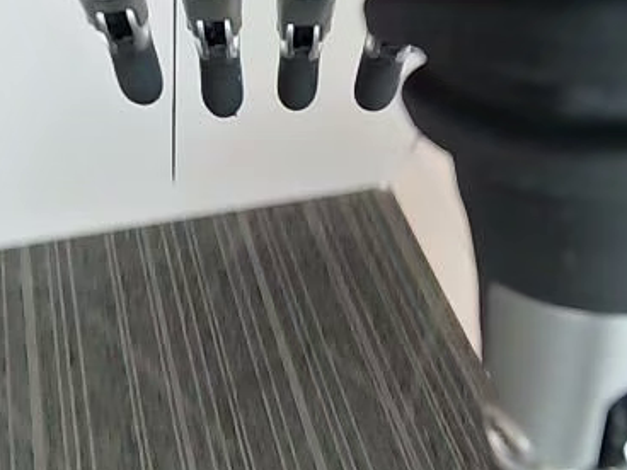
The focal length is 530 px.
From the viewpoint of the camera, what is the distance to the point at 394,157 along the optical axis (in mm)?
809

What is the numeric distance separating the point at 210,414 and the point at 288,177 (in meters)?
0.335

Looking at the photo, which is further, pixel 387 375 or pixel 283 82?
pixel 387 375

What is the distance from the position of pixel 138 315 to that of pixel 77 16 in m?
0.372

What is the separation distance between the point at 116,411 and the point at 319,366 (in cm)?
24.8

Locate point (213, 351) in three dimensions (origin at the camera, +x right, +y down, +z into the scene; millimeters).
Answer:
(-126, 147, 673)

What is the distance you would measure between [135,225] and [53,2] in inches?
14.11

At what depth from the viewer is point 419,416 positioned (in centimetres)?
68.2

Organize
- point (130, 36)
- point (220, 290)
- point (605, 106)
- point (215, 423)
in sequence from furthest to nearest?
point (220, 290)
point (215, 423)
point (130, 36)
point (605, 106)

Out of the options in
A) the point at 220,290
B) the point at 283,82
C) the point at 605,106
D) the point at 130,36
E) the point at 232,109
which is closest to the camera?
the point at 605,106

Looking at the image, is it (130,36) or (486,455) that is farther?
(486,455)

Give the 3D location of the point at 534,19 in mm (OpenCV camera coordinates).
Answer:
(18, -18, 44)

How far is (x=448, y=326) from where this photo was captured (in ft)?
2.479

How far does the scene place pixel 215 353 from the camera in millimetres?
672

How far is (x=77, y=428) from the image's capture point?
59.8 cm

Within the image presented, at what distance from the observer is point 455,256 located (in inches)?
29.85

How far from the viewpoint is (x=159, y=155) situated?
639 mm

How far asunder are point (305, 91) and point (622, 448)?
136 millimetres

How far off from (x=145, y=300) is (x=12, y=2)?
1.262ft

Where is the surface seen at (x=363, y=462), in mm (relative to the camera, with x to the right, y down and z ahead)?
(58, 266, 640)

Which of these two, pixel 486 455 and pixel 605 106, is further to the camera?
pixel 486 455

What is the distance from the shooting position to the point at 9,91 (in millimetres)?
496

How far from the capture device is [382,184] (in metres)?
0.865
